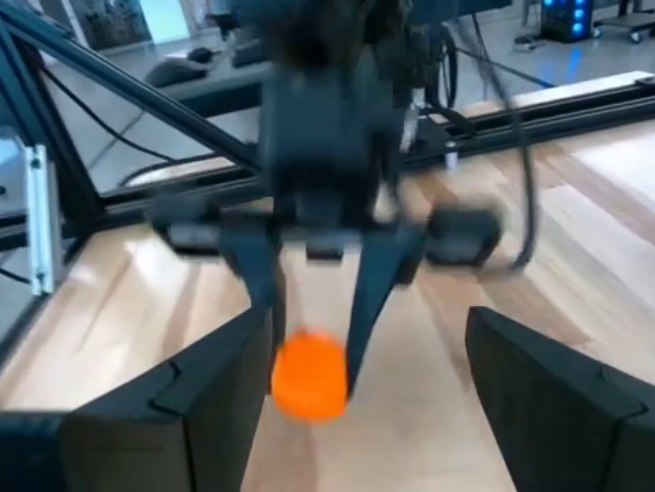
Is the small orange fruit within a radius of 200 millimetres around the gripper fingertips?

Yes

